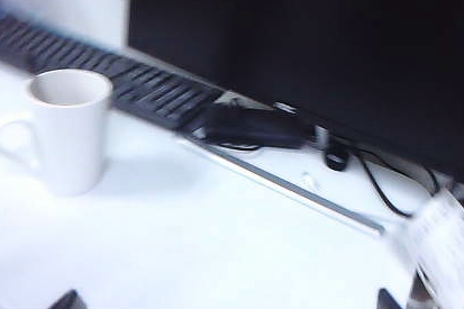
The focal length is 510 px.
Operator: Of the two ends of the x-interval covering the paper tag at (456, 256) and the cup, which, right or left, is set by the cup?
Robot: left
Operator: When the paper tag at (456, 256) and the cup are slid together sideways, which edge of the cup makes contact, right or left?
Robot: right
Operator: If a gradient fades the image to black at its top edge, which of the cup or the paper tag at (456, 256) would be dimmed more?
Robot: the cup
